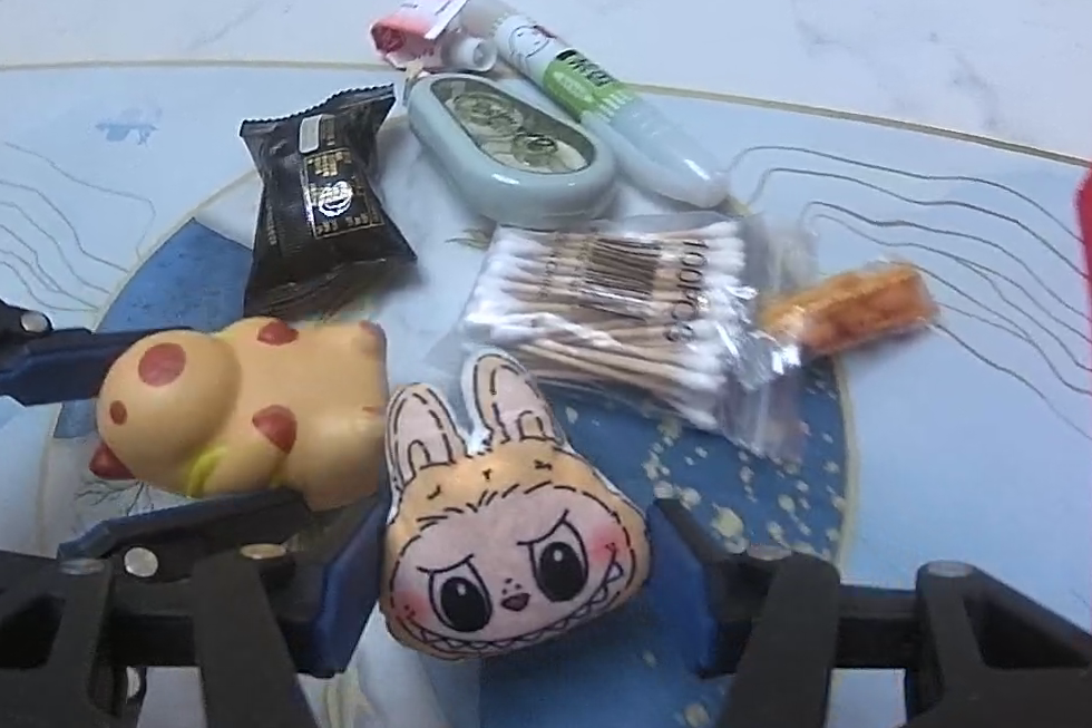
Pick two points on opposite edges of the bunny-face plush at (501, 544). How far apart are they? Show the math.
Actual span: about 5.2 cm
Opposite edges: (422, 382), (549, 640)
Apparent span = sqrt((549 - 422)^2 + (640 - 382)^2) = 288 px
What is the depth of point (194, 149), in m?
0.30
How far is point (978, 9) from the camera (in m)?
0.30
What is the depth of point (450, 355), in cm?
23.1
